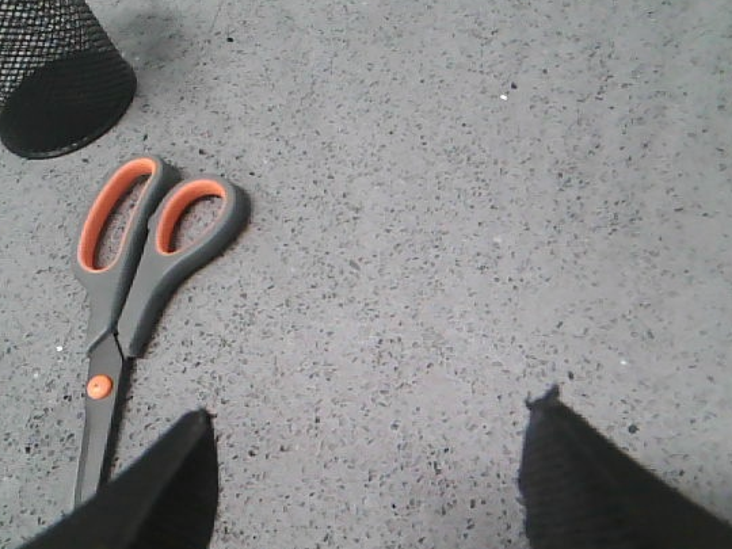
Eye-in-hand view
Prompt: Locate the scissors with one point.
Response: (126, 302)

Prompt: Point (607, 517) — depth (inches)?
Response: 3.1

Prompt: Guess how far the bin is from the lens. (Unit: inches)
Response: 13.1

